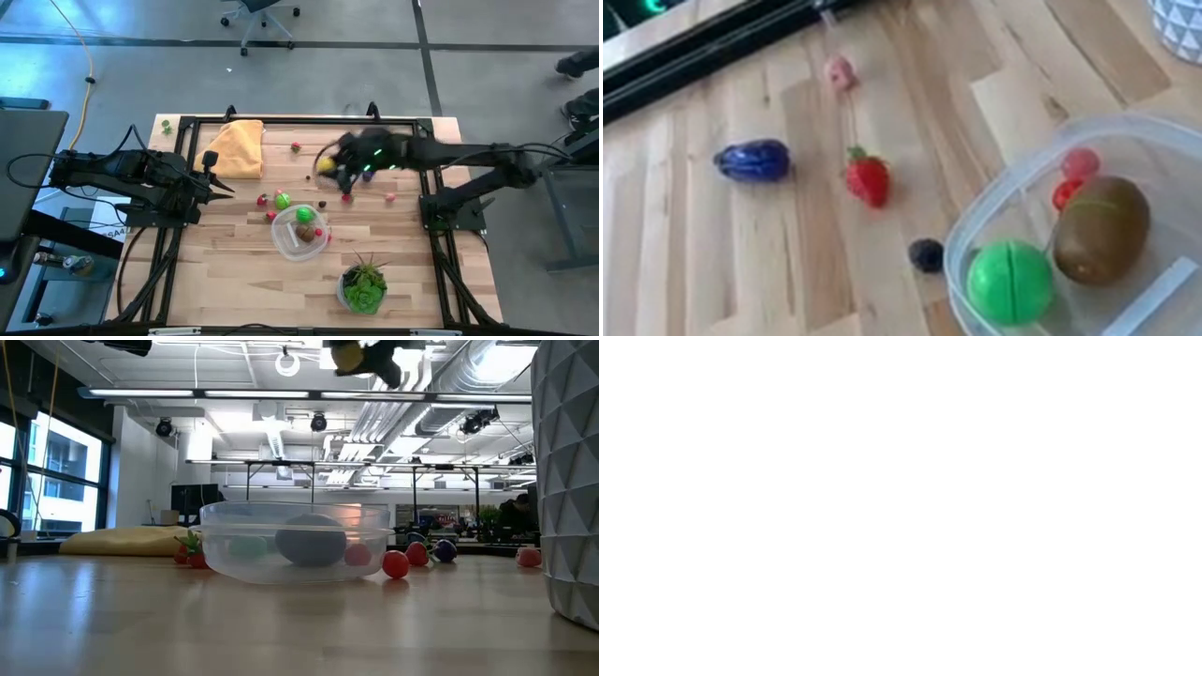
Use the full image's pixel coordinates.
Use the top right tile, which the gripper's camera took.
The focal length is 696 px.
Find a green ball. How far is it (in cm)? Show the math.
Pixel: (1008, 281)
Edge pixels: (967, 283), (1053, 283)
Apparent size = 1053 - 967 = 86 px
Real size ≈ 4.8 cm
Depth = focal length · real size / apparent size = 696 · 4.8 / 86 = 38.8 cm
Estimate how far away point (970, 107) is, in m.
0.55
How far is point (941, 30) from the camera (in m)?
0.62
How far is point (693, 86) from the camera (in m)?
0.71
